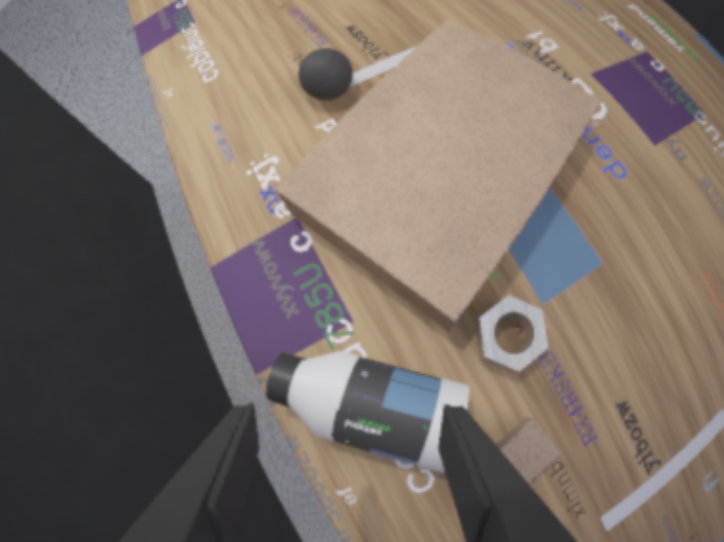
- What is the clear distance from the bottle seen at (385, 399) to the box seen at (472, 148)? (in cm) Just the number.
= 2.9
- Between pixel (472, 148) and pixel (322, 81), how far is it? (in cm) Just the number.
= 12.1
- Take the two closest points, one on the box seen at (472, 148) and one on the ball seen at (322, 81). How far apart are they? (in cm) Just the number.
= 3.0
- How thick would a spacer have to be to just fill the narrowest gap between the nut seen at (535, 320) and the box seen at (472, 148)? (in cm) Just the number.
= 1.0
